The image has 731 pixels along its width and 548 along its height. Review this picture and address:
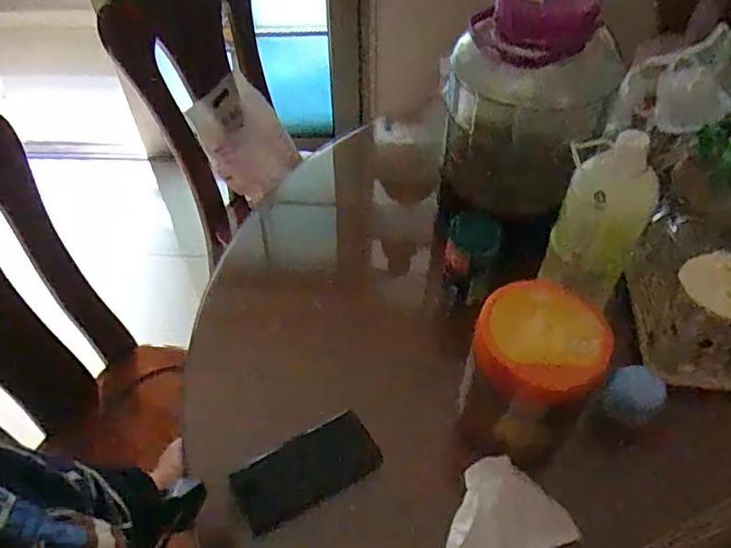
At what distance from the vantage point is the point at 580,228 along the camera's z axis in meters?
0.647

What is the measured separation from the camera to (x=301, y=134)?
6.932ft

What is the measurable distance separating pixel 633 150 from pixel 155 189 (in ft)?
6.569

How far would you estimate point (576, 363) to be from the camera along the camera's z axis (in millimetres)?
556

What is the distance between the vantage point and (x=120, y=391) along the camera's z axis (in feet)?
3.907

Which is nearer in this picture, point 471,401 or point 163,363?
point 471,401

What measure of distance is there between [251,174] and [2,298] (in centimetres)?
63.5

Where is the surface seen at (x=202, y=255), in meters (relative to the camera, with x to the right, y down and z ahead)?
(-0.622, -0.071, 2.165)

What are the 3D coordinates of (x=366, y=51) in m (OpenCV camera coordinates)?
(0.002, -0.651, 1.691)

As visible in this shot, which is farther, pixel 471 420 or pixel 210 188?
pixel 210 188

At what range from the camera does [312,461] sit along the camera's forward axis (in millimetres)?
684

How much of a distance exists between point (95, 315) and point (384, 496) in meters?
0.742

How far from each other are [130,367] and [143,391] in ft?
0.186

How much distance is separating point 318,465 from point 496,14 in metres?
0.595

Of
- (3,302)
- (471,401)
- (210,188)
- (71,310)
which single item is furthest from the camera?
(210,188)

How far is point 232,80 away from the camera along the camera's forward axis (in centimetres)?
128.1

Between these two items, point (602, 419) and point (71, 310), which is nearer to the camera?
point (602, 419)

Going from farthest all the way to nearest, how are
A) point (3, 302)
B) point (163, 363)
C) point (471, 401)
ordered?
1. point (163, 363)
2. point (3, 302)
3. point (471, 401)

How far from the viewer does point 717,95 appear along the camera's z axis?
992 millimetres

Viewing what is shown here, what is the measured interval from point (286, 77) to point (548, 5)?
4.473 feet

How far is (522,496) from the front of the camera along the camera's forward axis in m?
0.628

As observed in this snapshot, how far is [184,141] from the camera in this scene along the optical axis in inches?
53.05

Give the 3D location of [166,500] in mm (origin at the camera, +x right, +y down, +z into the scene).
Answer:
(-186, 212, 529)
